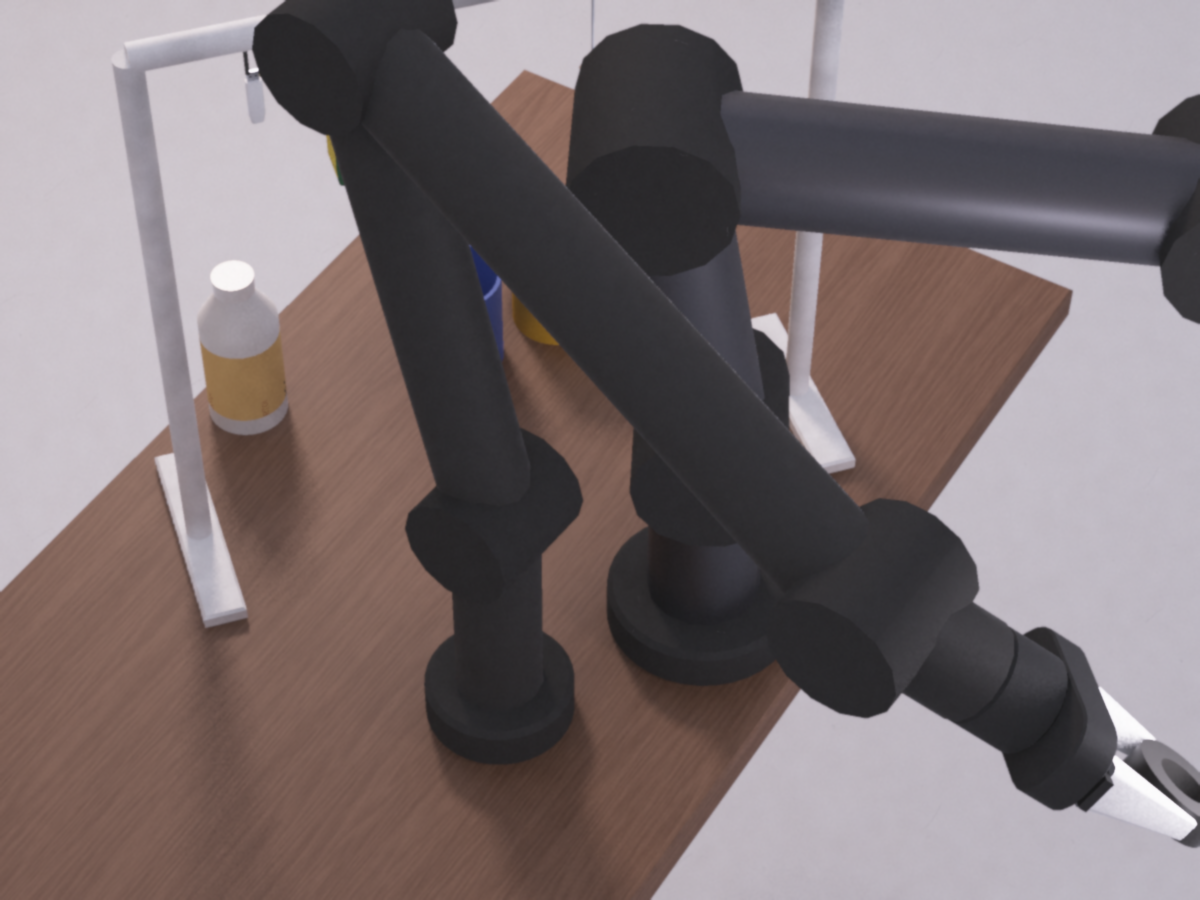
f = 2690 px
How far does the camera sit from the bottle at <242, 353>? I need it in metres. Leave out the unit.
1.92
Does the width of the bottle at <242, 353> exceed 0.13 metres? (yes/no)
no
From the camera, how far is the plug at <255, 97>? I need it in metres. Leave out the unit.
1.64
